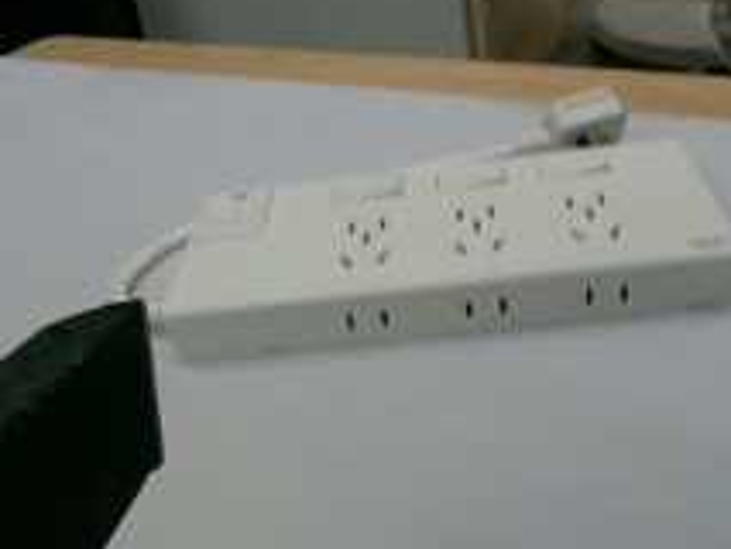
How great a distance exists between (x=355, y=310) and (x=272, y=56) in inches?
15.24

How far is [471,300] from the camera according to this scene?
0.880 feet

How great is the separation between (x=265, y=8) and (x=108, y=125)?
4.275ft

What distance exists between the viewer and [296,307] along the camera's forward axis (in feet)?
0.902

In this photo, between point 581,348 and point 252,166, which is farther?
point 252,166

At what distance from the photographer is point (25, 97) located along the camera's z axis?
565 millimetres

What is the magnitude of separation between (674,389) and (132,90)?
1.421 feet

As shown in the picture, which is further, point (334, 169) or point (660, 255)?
point (334, 169)

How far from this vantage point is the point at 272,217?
1.046ft

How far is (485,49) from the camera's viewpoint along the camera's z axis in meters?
1.561

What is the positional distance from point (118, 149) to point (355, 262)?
24.2cm

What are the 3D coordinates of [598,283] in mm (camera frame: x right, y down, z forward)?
(84, 3, 261)

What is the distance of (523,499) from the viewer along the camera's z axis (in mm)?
217

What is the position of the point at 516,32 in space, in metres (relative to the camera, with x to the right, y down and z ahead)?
(0.350, -0.558, 1.700)

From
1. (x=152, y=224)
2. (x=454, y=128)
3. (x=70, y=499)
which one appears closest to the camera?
(x=70, y=499)

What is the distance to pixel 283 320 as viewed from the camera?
0.278m

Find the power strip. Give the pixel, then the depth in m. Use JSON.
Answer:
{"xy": [465, 255], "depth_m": 0.276}

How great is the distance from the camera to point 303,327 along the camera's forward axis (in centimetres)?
28.0
